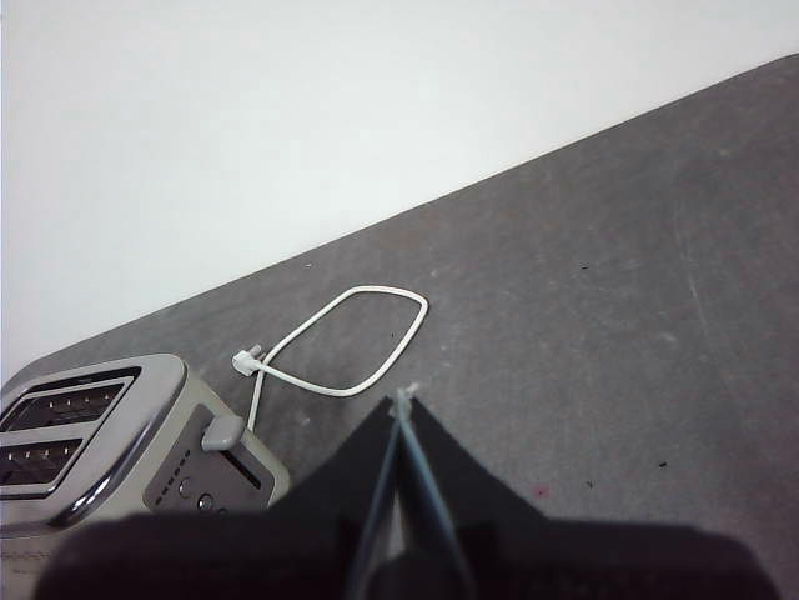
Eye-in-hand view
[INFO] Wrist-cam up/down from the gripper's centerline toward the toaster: down
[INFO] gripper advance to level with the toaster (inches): 8.2
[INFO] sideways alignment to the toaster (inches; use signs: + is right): -8.0
